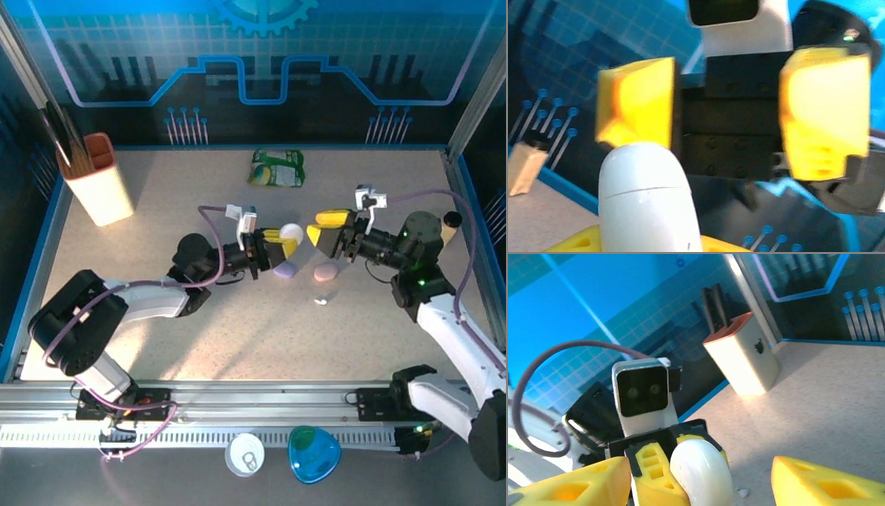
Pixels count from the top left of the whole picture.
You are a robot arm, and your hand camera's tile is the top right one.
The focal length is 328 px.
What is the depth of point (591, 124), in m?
0.665
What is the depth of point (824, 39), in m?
0.224
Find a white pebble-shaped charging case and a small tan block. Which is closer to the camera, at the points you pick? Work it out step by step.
White pebble-shaped charging case: pixel (647, 226), depth ≈ 6.0 cm
Small tan block: pixel (521, 170), depth ≈ 51.1 cm
Comparison: 6.0 < 51.1
Closer: white pebble-shaped charging case
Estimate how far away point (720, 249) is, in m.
0.075
